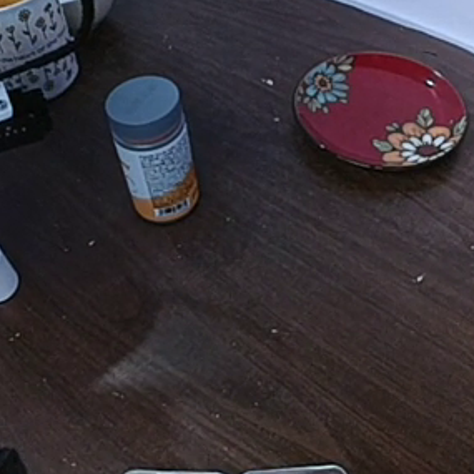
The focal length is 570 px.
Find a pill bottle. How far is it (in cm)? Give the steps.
Pixel: (148, 128)
Opposite edges: (119, 157), (188, 141)
Apparent span = √((188 - 119)² + (157 - 141)²) = 71 px
Physical span ≈ 5.0 cm
Depth = focal length × physical span / apparent span = 570 × 5.0 / 71 = 40.1 cm
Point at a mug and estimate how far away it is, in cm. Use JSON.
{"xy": [12, 10], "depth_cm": 46.5}
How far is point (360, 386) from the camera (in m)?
0.343
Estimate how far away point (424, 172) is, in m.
0.462
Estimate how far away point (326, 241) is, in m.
0.422
